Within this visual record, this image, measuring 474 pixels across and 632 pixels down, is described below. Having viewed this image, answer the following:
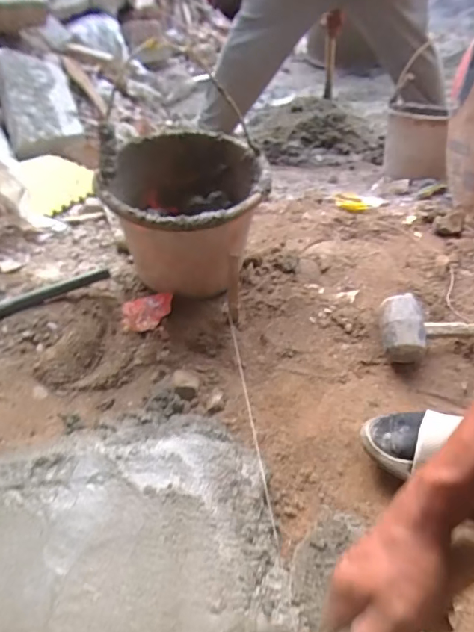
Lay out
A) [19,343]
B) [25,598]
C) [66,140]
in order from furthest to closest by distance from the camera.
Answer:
[66,140] > [19,343] > [25,598]

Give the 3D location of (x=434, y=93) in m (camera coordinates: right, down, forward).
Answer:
(0.721, -0.813, 1.678)

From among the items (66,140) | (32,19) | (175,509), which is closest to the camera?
(175,509)

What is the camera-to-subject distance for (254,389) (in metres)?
0.654

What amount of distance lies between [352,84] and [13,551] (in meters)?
2.729

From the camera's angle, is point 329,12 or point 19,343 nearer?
point 19,343

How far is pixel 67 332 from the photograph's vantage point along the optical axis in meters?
0.692

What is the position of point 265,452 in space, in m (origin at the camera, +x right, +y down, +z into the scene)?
(0.035, 0.169, 0.570)

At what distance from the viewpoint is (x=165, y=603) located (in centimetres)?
40.5

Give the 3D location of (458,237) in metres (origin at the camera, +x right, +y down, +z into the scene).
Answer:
(0.459, -0.163, 0.954)

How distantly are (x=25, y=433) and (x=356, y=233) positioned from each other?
69.1 cm

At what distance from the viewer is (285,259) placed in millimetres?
833

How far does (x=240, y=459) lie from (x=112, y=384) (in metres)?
0.229

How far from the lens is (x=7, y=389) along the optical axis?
629 millimetres

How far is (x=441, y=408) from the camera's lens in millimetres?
624

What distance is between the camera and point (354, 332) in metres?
0.715

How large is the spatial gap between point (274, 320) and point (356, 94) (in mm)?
2306

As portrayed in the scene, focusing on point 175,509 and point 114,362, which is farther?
point 114,362

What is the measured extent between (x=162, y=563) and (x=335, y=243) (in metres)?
0.646

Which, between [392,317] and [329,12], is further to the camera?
[329,12]

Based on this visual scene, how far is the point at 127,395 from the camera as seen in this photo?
2.088 ft

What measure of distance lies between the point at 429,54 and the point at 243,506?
5.063 ft

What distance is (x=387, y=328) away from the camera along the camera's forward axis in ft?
2.165
